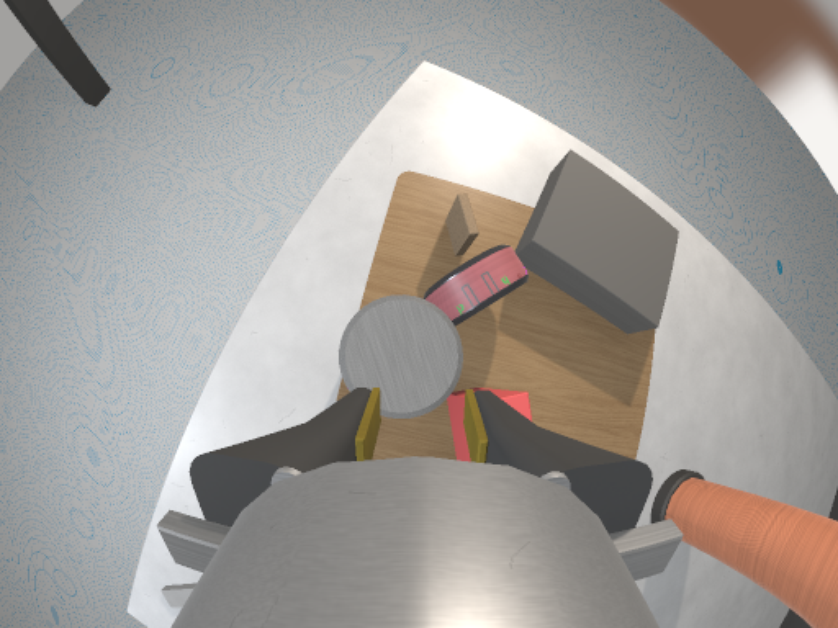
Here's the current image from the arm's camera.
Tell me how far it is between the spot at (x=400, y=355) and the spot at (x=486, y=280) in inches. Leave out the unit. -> 3.4
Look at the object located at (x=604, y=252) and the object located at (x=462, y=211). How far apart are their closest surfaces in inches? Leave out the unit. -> 1.9
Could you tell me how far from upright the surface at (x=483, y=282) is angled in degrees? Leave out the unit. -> 79
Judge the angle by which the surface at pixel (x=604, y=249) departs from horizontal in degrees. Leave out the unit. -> 0
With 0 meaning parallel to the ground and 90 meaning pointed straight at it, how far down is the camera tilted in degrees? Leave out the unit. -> 78
